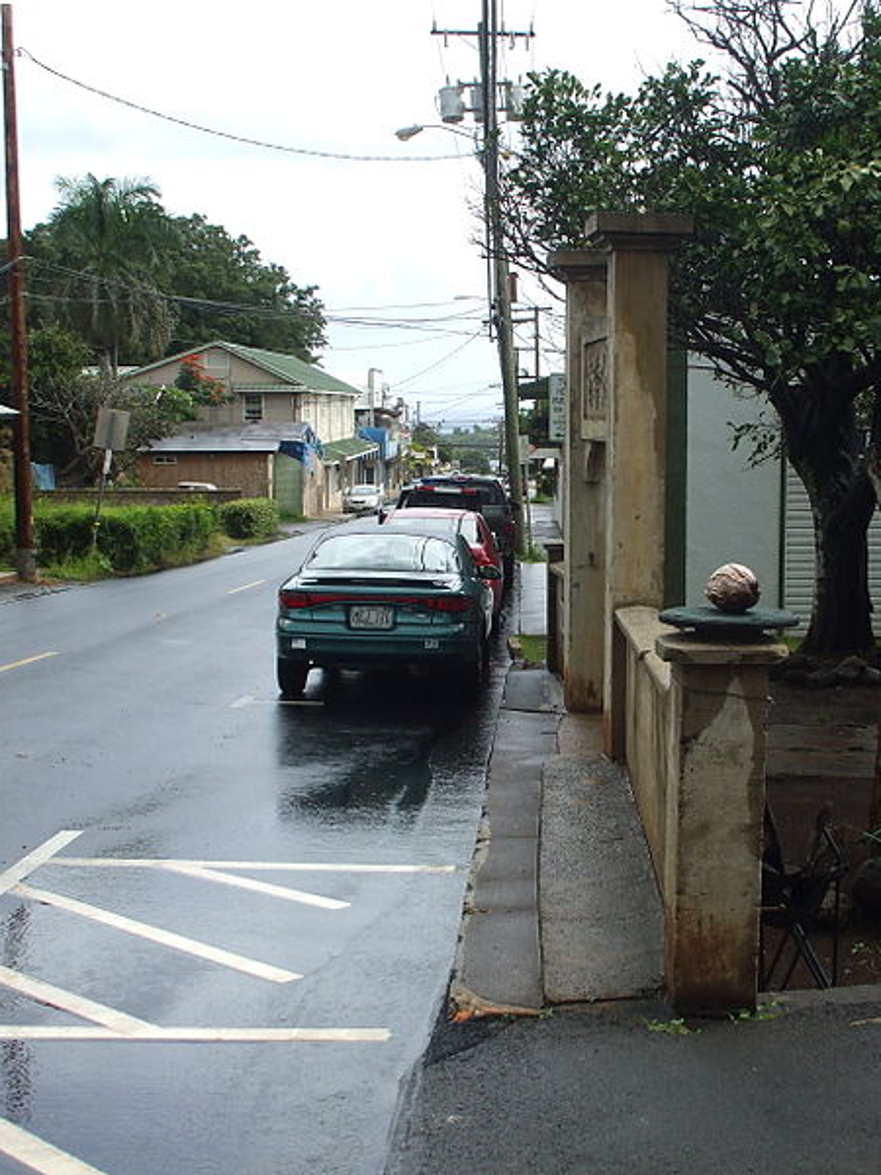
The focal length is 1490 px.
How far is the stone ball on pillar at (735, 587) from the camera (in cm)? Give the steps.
Edge pixels: (704, 588), (760, 588)
Actual span ≈ 20.9 cm
Span in the image = 760 − 704 = 56 px
Depth = focal length × actual span / span in the image = 1490 × 20.9 / 56 = 556.1 cm
